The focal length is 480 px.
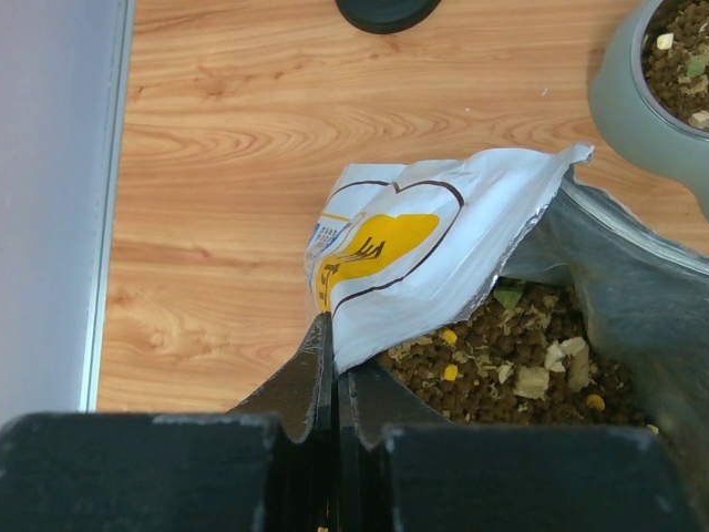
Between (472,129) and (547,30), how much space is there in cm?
10.4

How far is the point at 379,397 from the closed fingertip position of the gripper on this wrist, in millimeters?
60

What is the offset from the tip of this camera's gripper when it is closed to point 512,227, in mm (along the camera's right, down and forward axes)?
(42, -28, -37)

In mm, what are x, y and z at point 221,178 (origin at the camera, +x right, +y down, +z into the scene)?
(-134, -87, 476)

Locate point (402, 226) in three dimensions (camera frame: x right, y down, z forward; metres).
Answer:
(0.013, -0.011, 0.131)

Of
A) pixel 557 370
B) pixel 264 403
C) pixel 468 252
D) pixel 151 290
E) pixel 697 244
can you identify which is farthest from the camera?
pixel 151 290

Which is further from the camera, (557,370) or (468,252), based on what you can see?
(557,370)

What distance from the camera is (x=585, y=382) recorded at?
0.256 meters

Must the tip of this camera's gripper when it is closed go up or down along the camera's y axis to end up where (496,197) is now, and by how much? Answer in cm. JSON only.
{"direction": "up", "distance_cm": 3.5}

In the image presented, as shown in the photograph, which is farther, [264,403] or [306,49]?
[306,49]

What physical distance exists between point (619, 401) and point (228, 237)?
0.355 meters

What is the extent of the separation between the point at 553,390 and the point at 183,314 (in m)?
0.351

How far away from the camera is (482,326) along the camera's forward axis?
0.847ft

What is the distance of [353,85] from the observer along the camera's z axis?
452 millimetres

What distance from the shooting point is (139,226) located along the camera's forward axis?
49.4 centimetres

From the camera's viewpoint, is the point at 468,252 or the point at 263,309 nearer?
the point at 468,252

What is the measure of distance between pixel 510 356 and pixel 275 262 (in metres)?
0.256

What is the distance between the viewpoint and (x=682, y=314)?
17.1 centimetres

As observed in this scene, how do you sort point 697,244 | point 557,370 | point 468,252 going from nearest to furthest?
point 468,252 → point 557,370 → point 697,244

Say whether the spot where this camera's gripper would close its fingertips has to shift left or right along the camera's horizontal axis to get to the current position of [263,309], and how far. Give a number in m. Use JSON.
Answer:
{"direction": "left", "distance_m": 0.081}

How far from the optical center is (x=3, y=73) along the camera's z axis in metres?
0.436

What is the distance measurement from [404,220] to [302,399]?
0.207 feet

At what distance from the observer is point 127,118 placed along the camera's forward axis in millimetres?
509

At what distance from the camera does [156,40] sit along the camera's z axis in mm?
508

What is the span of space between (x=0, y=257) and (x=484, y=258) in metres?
0.495

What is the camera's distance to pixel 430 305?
0.355ft

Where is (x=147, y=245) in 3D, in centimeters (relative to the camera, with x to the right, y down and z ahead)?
(-21.5, -2.1, 48.9)
